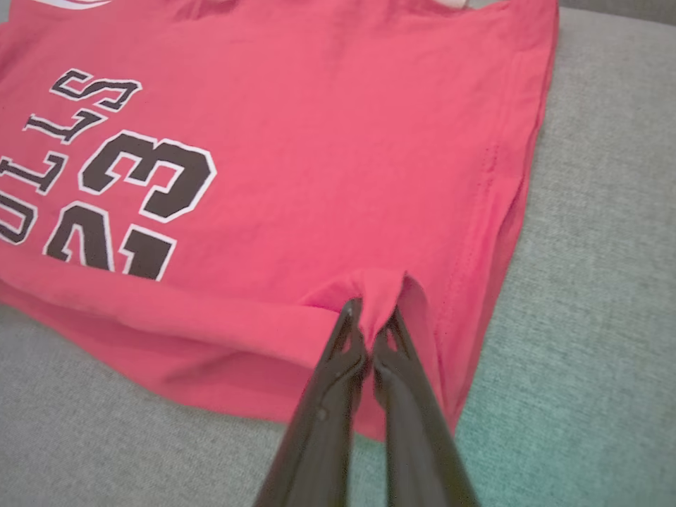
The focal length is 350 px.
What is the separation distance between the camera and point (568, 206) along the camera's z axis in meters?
0.14

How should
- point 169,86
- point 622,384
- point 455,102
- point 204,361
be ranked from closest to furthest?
point 622,384 → point 204,361 → point 455,102 → point 169,86

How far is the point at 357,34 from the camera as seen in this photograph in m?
0.21

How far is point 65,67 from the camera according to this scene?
0.848 feet

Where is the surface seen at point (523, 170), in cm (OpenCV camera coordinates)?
(8.1, -3.6, 14.9)

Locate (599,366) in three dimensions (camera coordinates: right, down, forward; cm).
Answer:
(9.7, 4.1, 11.7)

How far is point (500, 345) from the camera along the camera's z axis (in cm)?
12.8

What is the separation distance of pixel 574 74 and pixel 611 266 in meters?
0.10

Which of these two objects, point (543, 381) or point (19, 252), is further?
point (19, 252)

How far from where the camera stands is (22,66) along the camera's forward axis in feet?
0.90

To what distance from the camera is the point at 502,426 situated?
11.8 centimetres

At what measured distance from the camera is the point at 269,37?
224 millimetres

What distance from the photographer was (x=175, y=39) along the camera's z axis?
246mm

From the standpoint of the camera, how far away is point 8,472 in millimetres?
169

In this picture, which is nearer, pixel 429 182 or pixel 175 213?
pixel 429 182

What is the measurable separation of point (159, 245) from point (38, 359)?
0.09 meters

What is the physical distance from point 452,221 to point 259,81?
14.0 centimetres

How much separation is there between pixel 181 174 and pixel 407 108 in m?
0.12

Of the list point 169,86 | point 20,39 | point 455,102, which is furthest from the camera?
point 20,39

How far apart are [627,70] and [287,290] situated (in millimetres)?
195

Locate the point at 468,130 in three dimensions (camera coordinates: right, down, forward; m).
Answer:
(0.062, -0.058, 0.165)

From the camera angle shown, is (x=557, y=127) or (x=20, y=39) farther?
(x=20, y=39)

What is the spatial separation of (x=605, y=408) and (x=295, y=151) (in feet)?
0.57
